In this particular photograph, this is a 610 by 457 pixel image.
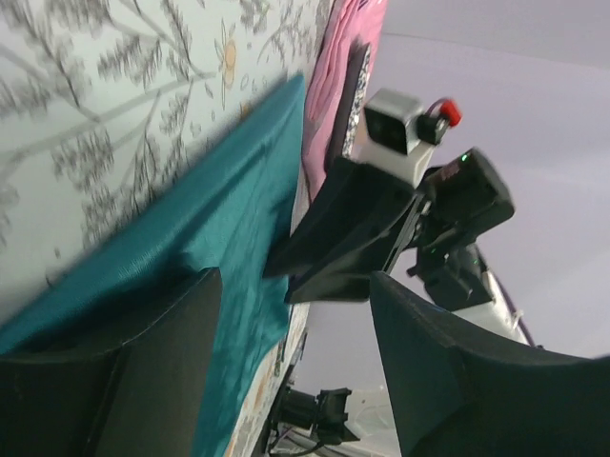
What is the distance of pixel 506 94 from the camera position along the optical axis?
0.81m

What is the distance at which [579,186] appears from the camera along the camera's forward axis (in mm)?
800

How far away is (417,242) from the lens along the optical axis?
365mm

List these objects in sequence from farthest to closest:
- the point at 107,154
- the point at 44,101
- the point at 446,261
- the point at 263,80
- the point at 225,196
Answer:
the point at 446,261, the point at 263,80, the point at 225,196, the point at 107,154, the point at 44,101

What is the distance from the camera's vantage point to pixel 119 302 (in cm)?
10.4

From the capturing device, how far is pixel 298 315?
68.7 cm

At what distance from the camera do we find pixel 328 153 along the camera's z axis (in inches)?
19.40

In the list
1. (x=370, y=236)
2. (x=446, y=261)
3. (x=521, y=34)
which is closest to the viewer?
(x=370, y=236)

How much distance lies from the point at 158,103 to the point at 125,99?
1.5 cm

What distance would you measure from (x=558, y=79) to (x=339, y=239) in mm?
778

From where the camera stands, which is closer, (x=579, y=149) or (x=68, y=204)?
(x=68, y=204)

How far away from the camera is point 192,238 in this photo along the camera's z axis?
0.454 feet

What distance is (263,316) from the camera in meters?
0.30

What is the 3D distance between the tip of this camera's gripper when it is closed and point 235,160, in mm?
57

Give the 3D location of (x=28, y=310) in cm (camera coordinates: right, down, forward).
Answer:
(-5.7, 1.7, 7.8)

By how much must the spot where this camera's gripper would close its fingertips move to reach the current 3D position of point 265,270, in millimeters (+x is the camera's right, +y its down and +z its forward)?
(-22, 11, 125)

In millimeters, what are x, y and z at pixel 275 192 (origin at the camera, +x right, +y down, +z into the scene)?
(-14, -25, 243)

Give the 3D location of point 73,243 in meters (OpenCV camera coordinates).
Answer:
(-0.053, 0.003, 0.087)

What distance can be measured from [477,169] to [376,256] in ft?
0.39

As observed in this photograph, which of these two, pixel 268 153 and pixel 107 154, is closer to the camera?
pixel 107 154

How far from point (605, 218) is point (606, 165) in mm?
114

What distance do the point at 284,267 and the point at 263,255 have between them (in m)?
0.03

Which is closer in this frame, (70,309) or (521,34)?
(70,309)

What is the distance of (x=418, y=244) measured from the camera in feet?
1.21

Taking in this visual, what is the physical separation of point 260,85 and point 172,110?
0.286ft

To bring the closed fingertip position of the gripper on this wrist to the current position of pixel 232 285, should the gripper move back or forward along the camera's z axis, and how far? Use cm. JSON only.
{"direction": "forward", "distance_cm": 6.0}

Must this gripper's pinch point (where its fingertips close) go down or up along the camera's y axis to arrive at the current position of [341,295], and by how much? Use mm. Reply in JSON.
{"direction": "down", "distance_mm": 33}
